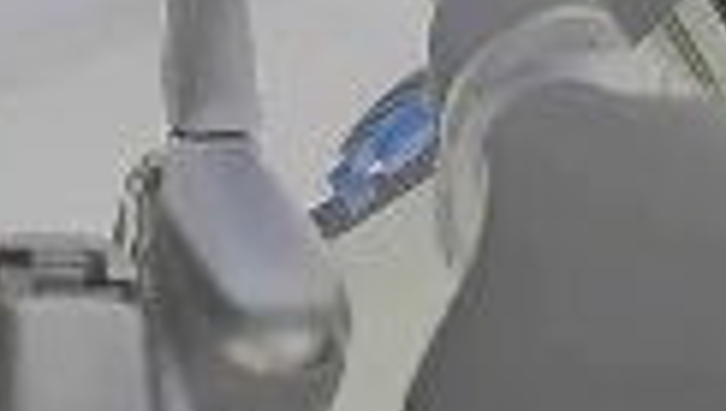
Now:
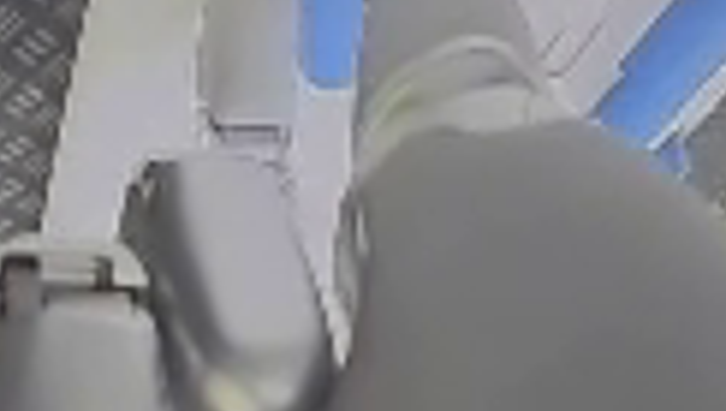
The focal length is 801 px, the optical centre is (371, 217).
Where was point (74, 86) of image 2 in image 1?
out of view
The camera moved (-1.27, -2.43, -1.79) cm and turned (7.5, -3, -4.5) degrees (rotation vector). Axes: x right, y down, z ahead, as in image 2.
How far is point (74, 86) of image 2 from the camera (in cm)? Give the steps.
Same point in image 1: out of view, so can't triangulate
Depth by eye ~ 13.4 cm
